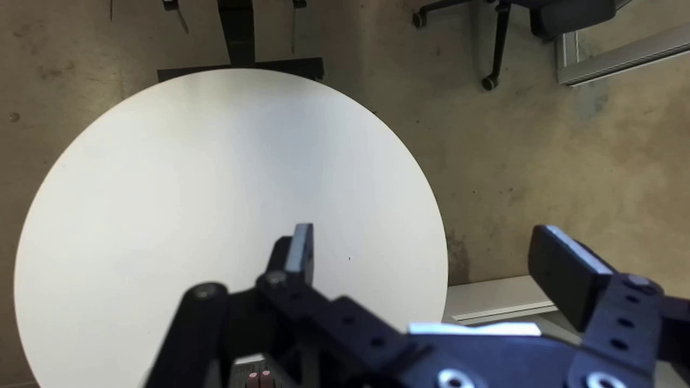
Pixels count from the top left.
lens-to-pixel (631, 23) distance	1.83 meters
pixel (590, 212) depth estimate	1.86 meters
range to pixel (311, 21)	1.56 meters
